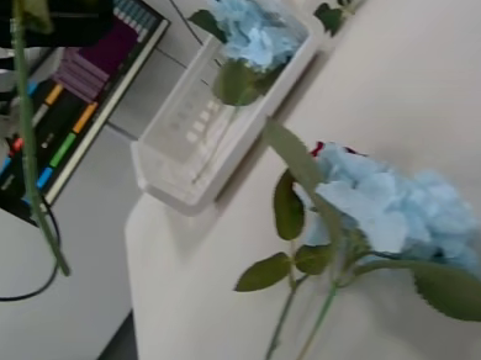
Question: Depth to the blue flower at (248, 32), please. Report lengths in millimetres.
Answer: The camera is 812 millimetres from the blue flower at (248, 32).

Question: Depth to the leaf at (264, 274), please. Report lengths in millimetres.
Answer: The camera is 464 millimetres from the leaf at (264, 274).

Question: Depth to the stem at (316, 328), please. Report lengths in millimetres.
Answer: The camera is 422 millimetres from the stem at (316, 328).

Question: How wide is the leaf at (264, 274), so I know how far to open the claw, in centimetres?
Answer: I'd put it at 2.6 centimetres.

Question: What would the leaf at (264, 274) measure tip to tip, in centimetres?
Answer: It's 5.8 centimetres long.

